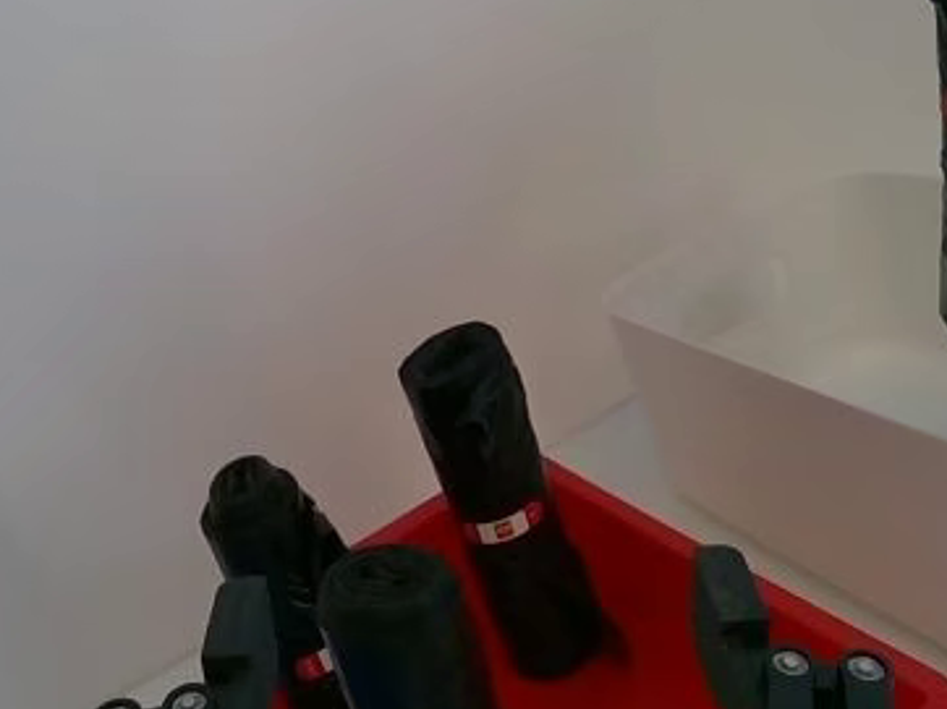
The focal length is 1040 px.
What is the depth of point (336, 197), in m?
0.532
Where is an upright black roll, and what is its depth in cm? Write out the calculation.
Pixel: (401, 681)
Edge pixels: (347, 703), (485, 661)
Span in the image = sqrt((485 - 347)^2 + (703 - 661)^2) = 144 px
True span ≈ 3.9 cm
Depth = focal length * true span / span in the image = 1040 * 3.9 / 144 = 28.2 cm
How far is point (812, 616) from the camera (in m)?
0.351
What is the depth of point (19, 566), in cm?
47.2
